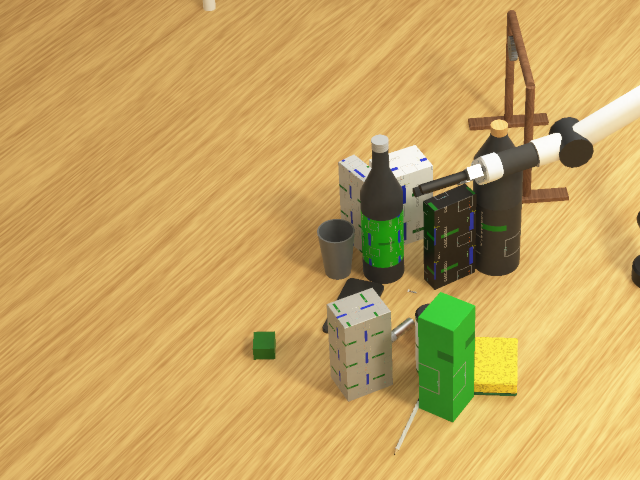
Q: I'm trying to figure out if the box located at (360, 344) or the spot at pixel (550, 110) is closer to the camera. Which?
A: the box located at (360, 344)
Q: Say the depth of the cup located at (336, 247). I need it in m.
A: 3.09 m
Q: Tell me if the spot at pixel (494, 18) is farther away than the bottle located at (498, 212). (Y/N)
A: Y
Q: Checking: how far is the spot at pixel (567, 271) from my camera right now? I need it in m.
A: 3.14 m
